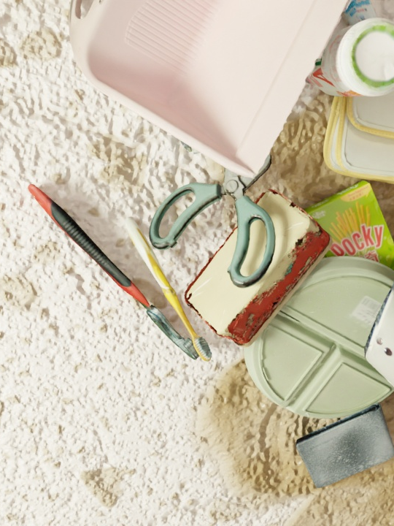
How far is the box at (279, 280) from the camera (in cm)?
76.1
